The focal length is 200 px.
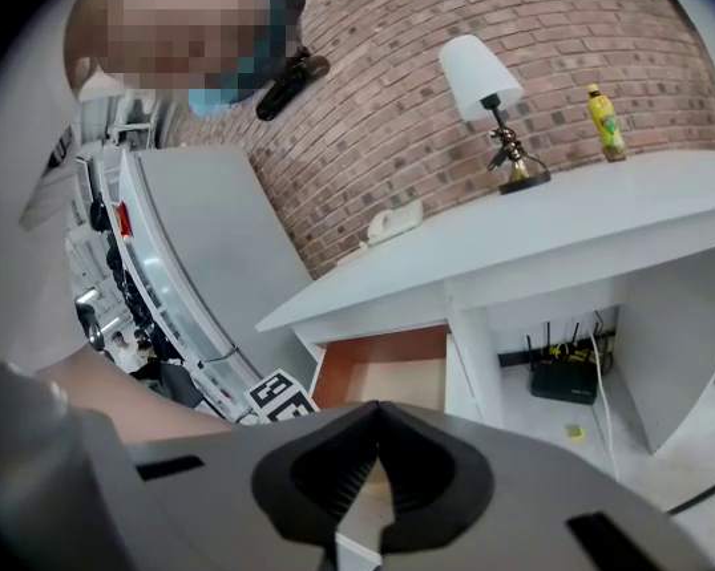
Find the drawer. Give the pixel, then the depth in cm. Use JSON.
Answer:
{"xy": [380, 353], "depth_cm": 41.1}

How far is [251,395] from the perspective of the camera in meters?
0.234

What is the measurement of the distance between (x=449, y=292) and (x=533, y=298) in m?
0.582

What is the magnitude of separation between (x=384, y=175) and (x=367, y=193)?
9.6cm

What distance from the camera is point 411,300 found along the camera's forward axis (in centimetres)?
24.7

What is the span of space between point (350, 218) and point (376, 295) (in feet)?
2.350

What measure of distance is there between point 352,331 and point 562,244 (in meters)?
0.298

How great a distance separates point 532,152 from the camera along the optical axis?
436 millimetres

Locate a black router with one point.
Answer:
[566,380]

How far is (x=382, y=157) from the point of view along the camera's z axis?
675 mm

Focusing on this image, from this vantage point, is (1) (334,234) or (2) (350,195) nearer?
(2) (350,195)

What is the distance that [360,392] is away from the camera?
0.423 m

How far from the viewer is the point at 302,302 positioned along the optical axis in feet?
1.147

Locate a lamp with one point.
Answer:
(489, 88)

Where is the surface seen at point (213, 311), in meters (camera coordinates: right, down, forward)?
(-0.495, 0.079, 0.619)

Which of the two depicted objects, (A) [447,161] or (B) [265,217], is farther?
(B) [265,217]

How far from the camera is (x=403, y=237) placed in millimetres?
498

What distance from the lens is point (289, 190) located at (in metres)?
0.923

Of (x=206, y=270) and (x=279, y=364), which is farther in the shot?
(x=279, y=364)

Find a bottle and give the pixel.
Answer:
(605, 125)

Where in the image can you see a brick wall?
(394, 82)

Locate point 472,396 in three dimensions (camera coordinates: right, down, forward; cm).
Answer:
(18.8, 18.3, 26.9)
